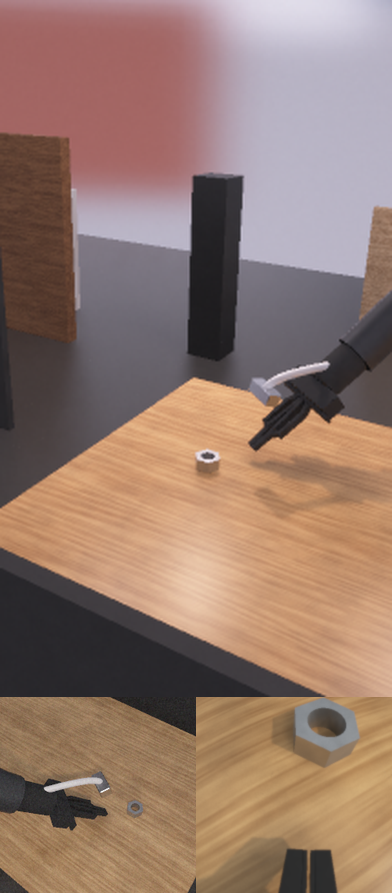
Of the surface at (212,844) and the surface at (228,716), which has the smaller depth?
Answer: surface at (212,844)
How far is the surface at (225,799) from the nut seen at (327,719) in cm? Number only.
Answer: 8.5
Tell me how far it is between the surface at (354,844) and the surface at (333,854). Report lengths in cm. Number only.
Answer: 1.4
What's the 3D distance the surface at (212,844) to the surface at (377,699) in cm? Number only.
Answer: 17.3
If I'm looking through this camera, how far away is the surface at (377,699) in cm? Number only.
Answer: 16.2
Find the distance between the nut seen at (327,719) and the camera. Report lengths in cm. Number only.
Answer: 13.7
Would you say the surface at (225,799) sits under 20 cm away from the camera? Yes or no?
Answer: Yes.
